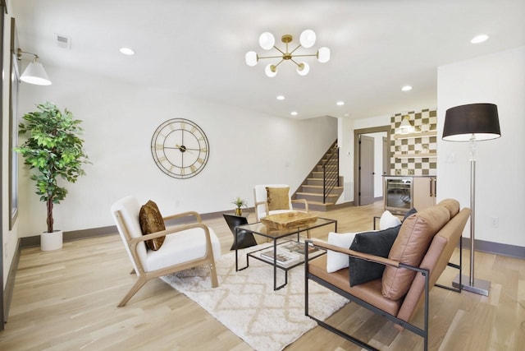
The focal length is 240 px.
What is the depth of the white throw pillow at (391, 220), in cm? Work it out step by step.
Edges: (379, 222), (401, 222)
Real size ≈ 16.9 cm
Size in the image = 401 - 379 = 22 px
Depth = focal length · real size / size in the image = 240 · 16.9 / 22 = 184.4 cm
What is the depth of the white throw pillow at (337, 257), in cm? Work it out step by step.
Edges: (334, 232), (334, 272)
Real size ≈ 27.1 cm
Size in the image = 272 - 232 = 40 px
Depth = focal length · real size / size in the image = 240 · 27.1 / 40 = 162.6 cm
